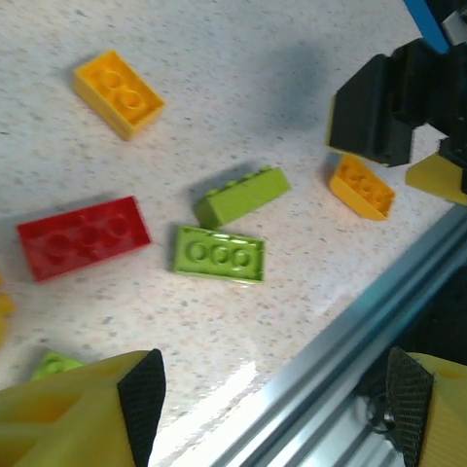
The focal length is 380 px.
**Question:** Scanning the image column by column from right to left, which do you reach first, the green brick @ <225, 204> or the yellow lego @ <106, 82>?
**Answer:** the green brick

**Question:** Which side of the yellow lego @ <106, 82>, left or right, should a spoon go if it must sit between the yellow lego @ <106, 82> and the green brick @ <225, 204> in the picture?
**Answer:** right

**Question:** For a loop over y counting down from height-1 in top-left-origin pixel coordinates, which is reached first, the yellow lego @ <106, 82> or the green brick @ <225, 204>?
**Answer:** the green brick

